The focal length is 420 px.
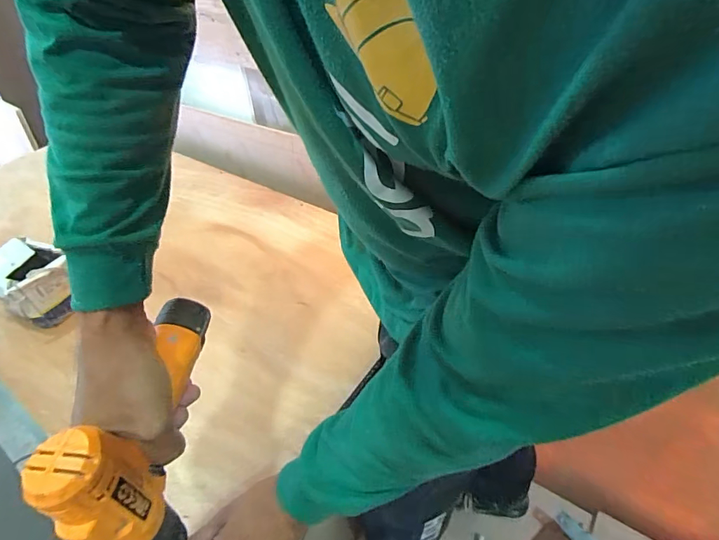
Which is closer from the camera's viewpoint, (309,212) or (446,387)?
(446,387)

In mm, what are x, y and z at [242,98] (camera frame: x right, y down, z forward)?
(-320, -465, 1113)

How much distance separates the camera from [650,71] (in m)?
0.103

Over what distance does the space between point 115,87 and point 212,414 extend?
420 mm

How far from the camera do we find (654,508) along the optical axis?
0.931 m

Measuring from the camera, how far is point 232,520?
1.363ft

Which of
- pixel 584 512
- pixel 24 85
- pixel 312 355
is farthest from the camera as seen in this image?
pixel 24 85

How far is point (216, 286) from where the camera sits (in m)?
0.736

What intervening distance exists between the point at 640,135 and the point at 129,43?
315 millimetres

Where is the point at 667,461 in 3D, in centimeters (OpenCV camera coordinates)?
(57.4, 35.8, 85.6)

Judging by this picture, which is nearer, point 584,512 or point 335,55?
point 335,55

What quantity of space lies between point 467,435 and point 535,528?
94.9 cm

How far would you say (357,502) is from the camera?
0.380 metres

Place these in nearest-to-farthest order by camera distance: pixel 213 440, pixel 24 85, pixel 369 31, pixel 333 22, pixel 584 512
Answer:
1. pixel 369 31
2. pixel 333 22
3. pixel 213 440
4. pixel 584 512
5. pixel 24 85

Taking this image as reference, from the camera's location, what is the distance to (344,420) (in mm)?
403

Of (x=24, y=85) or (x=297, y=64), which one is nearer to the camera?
(x=297, y=64)

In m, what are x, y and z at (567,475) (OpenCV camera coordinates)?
(0.449, 0.448, 0.976)

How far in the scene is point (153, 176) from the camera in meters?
0.316

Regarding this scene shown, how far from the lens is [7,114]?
1895mm

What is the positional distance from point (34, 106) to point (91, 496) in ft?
5.657

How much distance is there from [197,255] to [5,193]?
2.177 ft

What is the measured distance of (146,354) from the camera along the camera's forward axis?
31.2cm

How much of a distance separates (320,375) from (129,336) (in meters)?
0.342
